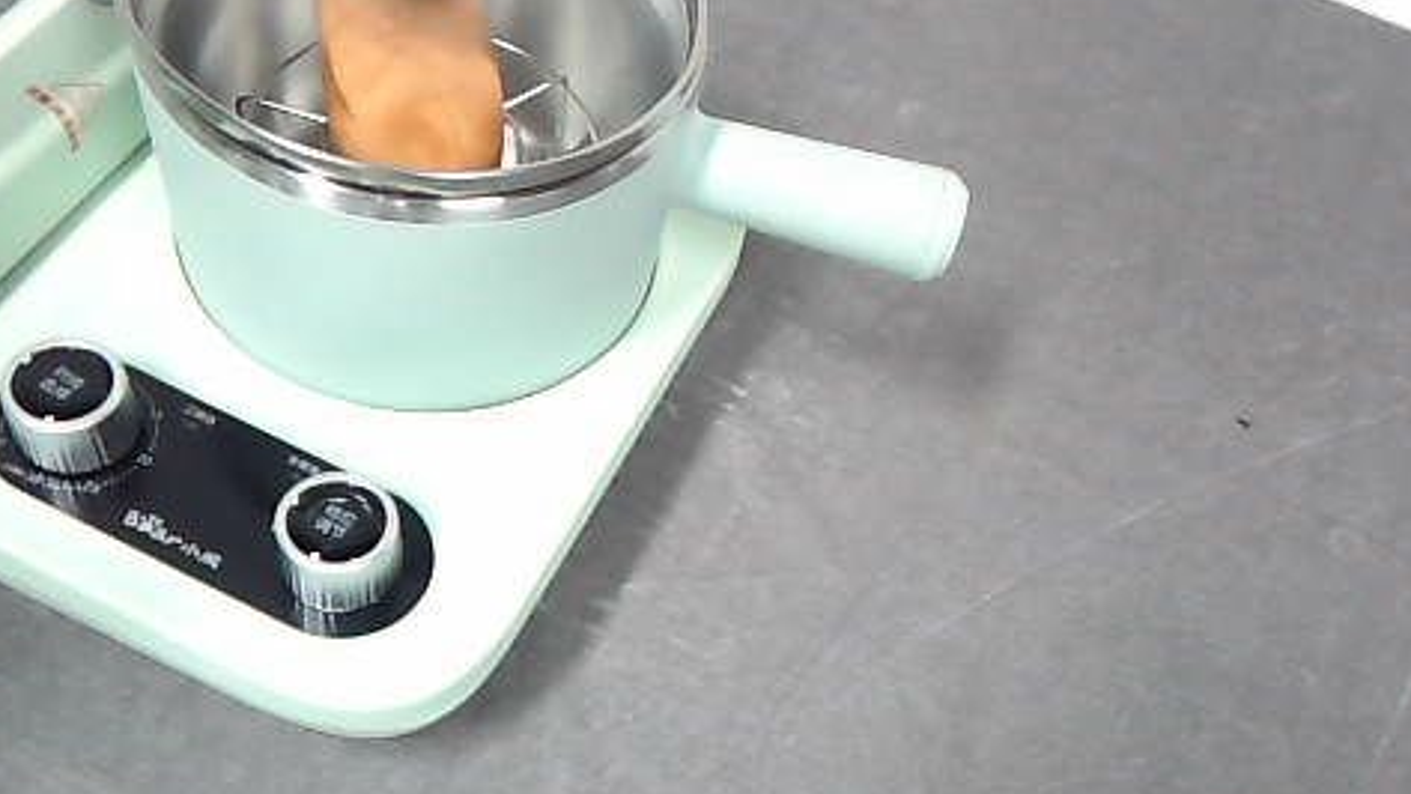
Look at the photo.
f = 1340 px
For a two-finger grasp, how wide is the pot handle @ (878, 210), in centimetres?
2.9 cm.

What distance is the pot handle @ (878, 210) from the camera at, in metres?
0.381 m.

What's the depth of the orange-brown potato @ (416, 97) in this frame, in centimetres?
36.4 cm.

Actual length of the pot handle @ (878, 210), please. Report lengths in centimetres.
7.9 cm.

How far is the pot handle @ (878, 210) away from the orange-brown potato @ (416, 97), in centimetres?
13.2 cm.

